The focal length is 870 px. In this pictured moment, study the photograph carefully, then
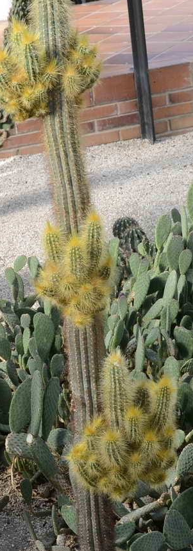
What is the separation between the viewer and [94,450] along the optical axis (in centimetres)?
151

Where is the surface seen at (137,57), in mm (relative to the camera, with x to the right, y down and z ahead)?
(248, -1323, 5261)

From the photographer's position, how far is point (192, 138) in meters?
5.58

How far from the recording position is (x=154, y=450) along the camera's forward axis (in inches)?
61.0

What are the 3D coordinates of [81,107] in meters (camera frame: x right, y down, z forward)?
(-0.03, -0.29, 1.50)

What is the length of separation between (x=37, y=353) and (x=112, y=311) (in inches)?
14.0

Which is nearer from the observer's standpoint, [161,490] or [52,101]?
[52,101]

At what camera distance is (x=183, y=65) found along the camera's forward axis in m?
5.61

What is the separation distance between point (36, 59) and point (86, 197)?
9.6 inches

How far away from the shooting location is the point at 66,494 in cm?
211

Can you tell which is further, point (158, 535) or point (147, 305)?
point (147, 305)

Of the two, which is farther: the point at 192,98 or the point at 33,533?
the point at 192,98

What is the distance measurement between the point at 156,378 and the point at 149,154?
3031 mm

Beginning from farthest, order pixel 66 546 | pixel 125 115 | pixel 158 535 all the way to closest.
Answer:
pixel 125 115 → pixel 66 546 → pixel 158 535

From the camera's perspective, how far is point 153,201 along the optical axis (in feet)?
15.2

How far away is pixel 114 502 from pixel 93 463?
55 centimetres

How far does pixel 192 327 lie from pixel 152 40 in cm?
429

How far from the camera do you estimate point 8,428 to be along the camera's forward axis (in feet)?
8.17

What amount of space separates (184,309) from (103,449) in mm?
1374

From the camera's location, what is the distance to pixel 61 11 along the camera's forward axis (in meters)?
1.43

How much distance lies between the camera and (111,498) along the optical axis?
1.58m

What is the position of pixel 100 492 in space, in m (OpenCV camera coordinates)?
(0.01, 0.40, 1.58)

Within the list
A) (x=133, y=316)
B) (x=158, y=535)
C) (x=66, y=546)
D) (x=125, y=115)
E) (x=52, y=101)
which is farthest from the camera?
(x=125, y=115)
